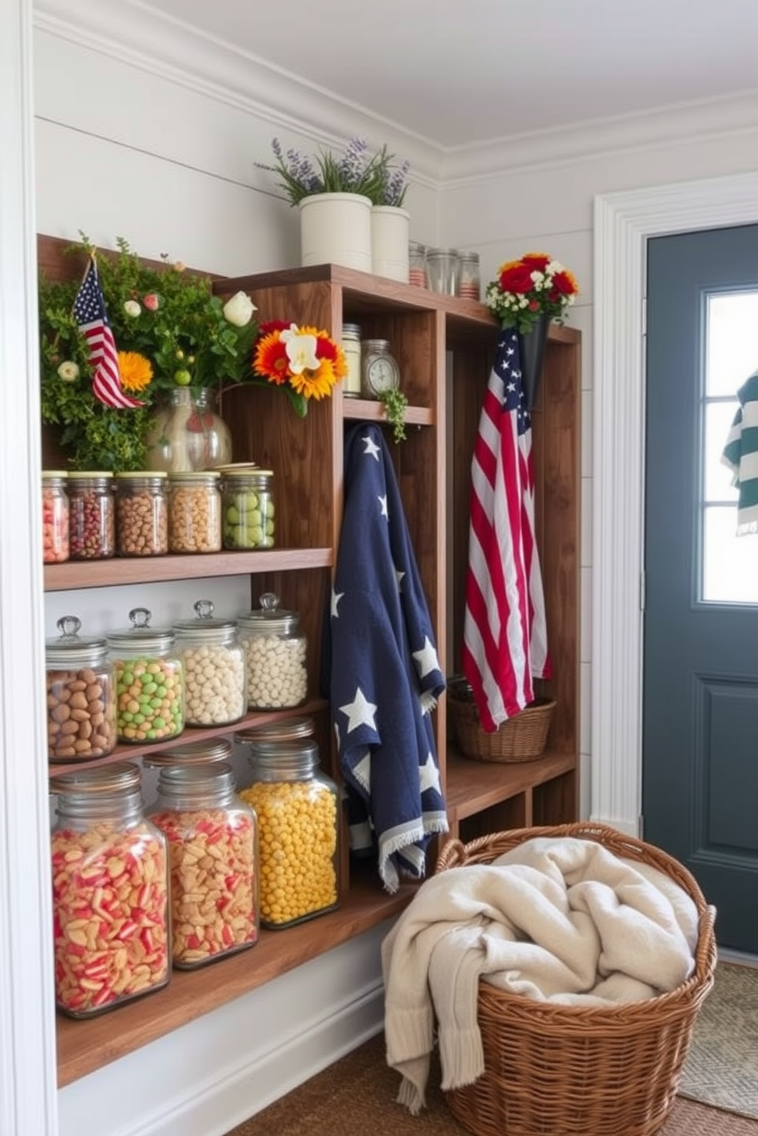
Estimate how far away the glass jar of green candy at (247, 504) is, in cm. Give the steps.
Opposite edges: (246, 467), (249, 551)
Real size: about 18.1 cm
Apparent size = sqrt((249 - 246)^2 + (551 - 467)^2) = 84 px
Focal length: about 1160 px
Distance = focal length * real size / apparent size = 1160 * 18.1 / 84 = 250.0 cm
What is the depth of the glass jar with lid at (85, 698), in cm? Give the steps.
Opposite edges: (77, 617), (81, 761)
Real size: about 26.8 cm
Apparent size = sqrt((81 - 77)^2 + (761 - 617)^2) = 144 px
Distance = focal length * real size / apparent size = 1160 * 26.8 / 144 = 215.9 cm
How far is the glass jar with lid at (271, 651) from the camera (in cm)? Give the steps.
Opposite edges: (266, 592), (281, 709)
Real size: about 26.5 cm
Apparent size = sqrt((281 - 266)^2 + (709 - 592)^2) = 118 px
Distance = focal length * real size / apparent size = 1160 * 26.5 / 118 = 260.5 cm
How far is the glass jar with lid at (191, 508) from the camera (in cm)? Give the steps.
Opposite edges: (193, 472), (195, 553)
Real size: about 16.8 cm
Apparent size = sqrt((195 - 193)^2 + (553 - 472)^2) = 81 px
Distance = focal length * real size / apparent size = 1160 * 16.8 / 81 = 240.6 cm
